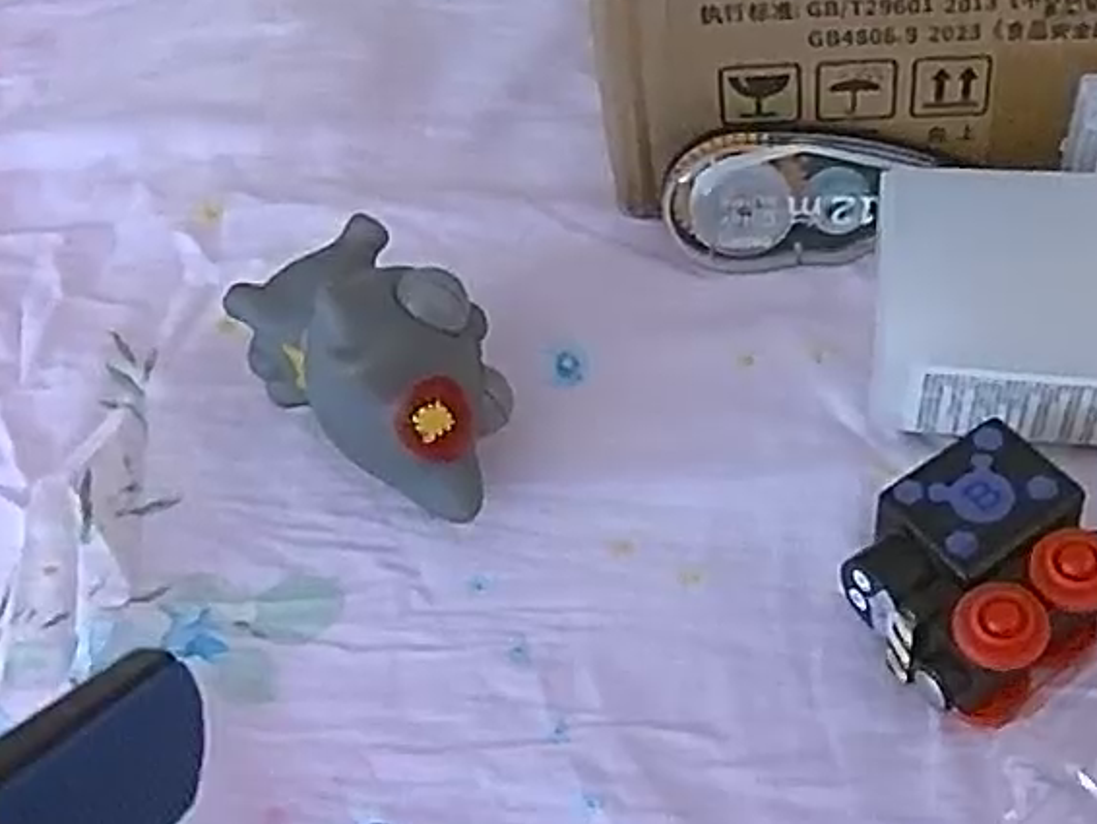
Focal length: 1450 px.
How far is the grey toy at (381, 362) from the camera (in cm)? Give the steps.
Real span: about 4.4 cm
Endpoints: (327, 435), (450, 273)
Span in the image = sqrt((450 - 327)^2 + (435 - 273)^2) = 203 px
Depth = focal length * real span / span in the image = 1450 * 4.4 / 203 = 31.4 cm
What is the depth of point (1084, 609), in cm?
27.7
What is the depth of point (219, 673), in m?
0.300
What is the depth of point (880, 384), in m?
0.321
